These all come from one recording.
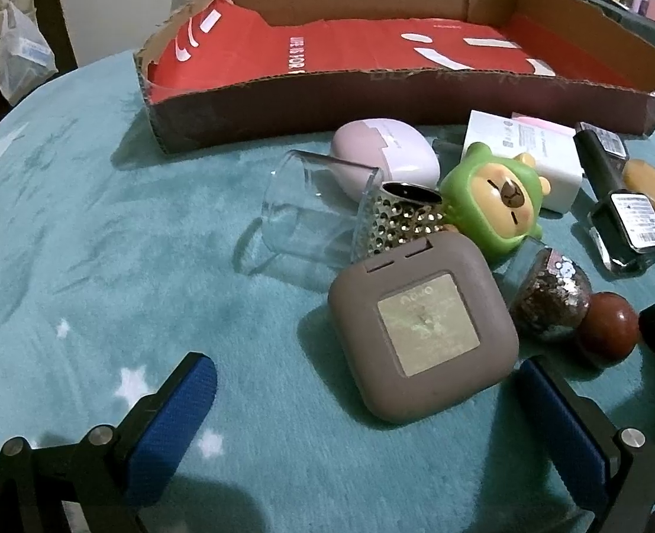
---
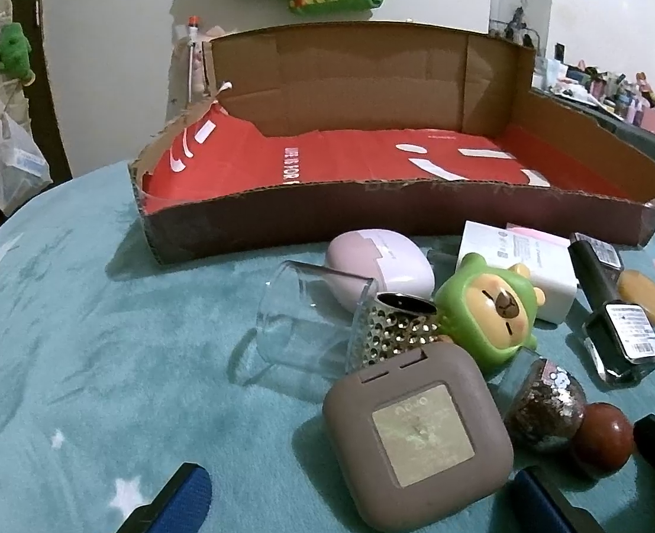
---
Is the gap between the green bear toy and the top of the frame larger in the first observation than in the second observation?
no
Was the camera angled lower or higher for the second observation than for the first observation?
higher
